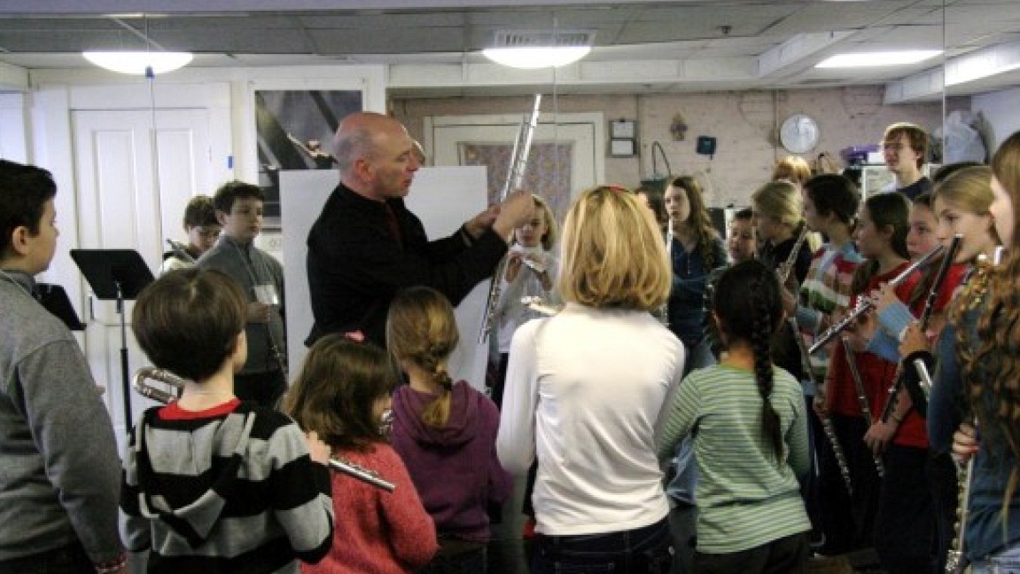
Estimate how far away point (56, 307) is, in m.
3.32
